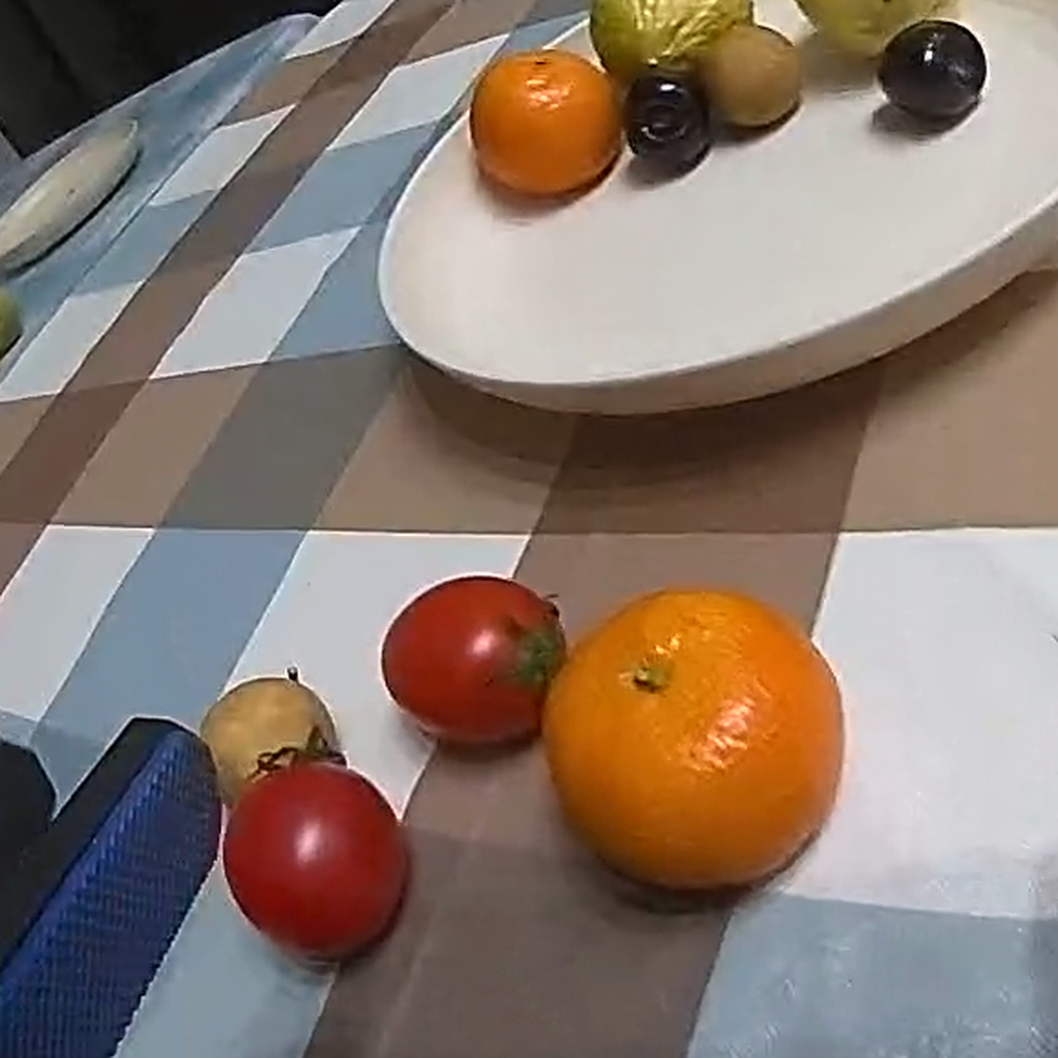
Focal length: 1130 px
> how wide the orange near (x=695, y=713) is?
4.0 cm
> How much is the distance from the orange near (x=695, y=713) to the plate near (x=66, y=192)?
99.5 cm
